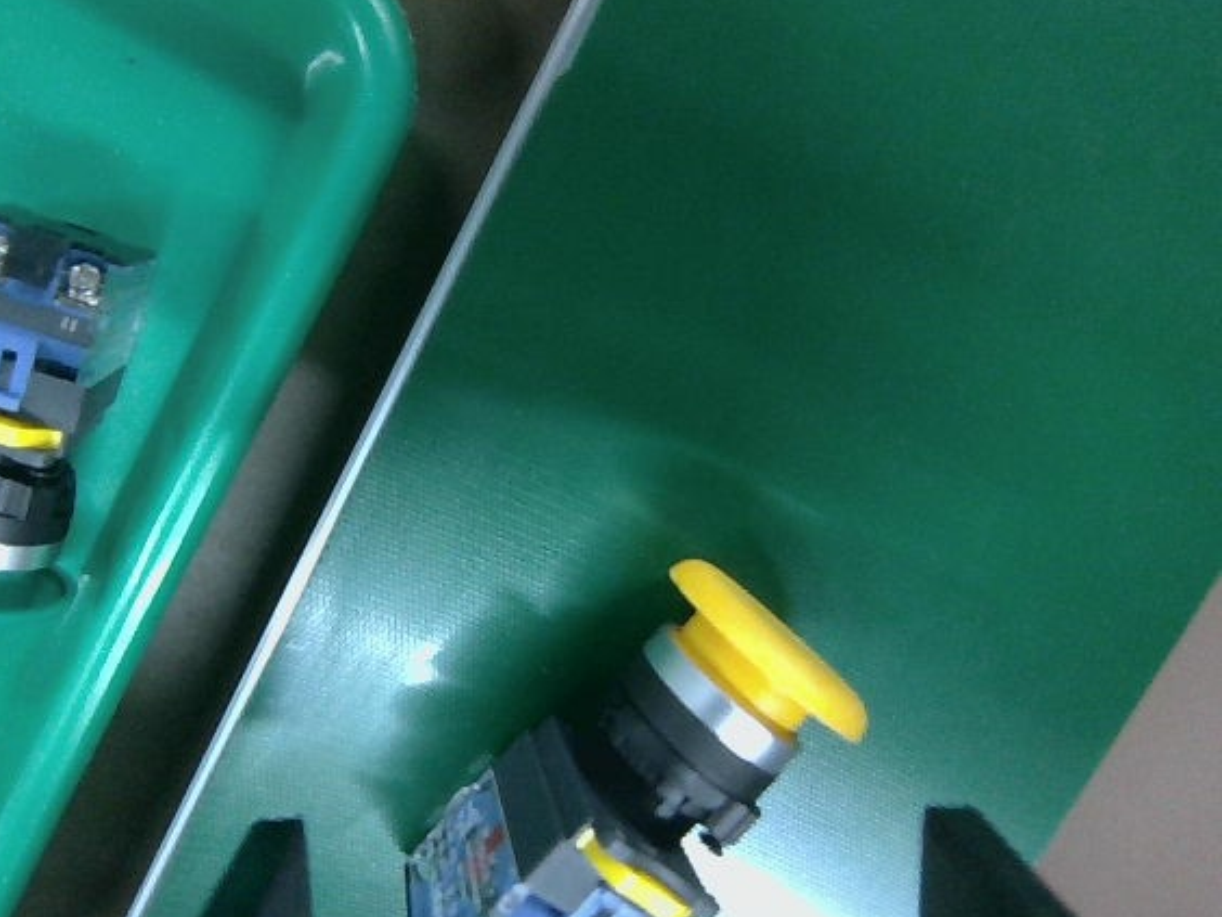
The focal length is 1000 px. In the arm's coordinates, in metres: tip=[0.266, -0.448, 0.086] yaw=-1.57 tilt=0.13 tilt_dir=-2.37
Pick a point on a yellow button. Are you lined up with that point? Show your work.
Yellow button: pixel (711, 788)
Where the gripper would land: (609, 842)
Offset right in the picture ≈ 0.016 m
Offset up in the picture ≈ 0.009 m
Picture right, in the arm's axes = (cos(yaw), sin(yaw)) = (cos(-1.57), sin(-1.57)) = (0.001, -1.000)
Picture up, in the arm's axes = (-sin(yaw), cos(yaw)) = (1.000, 0.001)
Move = offset right * picture right + offset up * picture up = 0.016 * (0.001, -1.000) + 0.009 * (1.000, 0.001) = (0.009, -0.016) m
Target = tip + move = (0.266, -0.448) + (0.009, -0.016) = (0.275, -0.464) m
Length of the move = sqrt(0.009^2 + (-0.016)^2) = 0.018 m
Lined up (within 0.02 m)? 0.018 < 0.02, so yes
